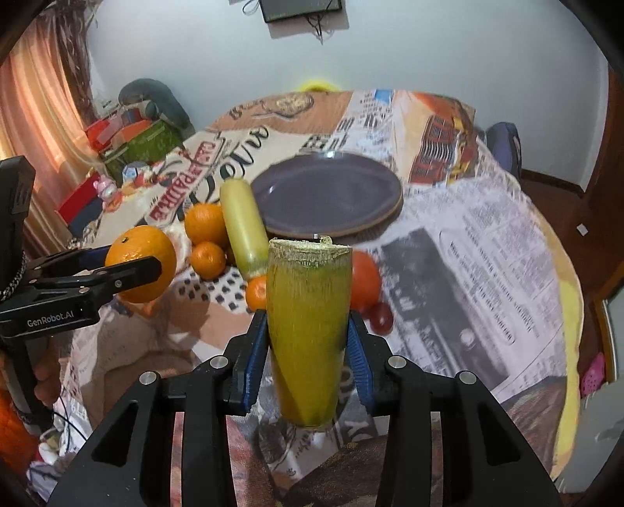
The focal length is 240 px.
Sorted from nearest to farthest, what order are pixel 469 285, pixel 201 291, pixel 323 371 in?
pixel 323 371, pixel 469 285, pixel 201 291

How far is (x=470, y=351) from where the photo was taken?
0.143m

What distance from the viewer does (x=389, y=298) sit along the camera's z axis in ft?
0.639

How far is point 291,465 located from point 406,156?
0.395 meters

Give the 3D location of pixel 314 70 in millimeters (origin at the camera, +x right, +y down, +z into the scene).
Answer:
(55, -1003, 1001)

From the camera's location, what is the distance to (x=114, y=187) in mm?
741

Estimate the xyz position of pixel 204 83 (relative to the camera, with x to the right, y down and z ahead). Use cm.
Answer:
(-61.5, -107.8, 110.6)

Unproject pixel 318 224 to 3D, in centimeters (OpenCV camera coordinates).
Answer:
(1.4, -3.6, 25.2)

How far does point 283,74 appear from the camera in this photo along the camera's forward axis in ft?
3.417

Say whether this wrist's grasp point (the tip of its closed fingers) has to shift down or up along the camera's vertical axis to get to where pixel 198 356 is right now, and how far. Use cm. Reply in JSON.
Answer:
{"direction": "down", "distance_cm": 4.6}

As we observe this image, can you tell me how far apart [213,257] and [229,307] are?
0.054 meters

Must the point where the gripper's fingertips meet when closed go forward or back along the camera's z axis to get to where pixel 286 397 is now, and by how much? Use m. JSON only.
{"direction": "back", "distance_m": 0.025}

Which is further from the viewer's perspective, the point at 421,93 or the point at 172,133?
the point at 172,133

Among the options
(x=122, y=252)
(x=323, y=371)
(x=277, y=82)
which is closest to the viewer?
(x=323, y=371)

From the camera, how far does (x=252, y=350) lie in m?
0.086

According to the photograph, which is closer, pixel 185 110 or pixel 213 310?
pixel 213 310

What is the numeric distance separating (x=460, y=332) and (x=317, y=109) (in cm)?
54.4

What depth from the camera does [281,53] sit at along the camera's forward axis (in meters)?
0.941

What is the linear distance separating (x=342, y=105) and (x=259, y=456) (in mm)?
635

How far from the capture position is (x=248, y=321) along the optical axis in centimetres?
19.6

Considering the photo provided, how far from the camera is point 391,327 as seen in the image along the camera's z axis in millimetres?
172

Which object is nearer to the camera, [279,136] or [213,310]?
[213,310]

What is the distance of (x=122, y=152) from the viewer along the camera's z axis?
107.4cm

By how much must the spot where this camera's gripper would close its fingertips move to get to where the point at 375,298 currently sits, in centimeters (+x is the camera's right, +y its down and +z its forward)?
(5.2, -0.6, 4.4)

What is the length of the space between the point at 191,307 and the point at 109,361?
10.8 centimetres

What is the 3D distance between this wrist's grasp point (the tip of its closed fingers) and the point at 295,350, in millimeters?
31

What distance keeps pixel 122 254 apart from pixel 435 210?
306 millimetres
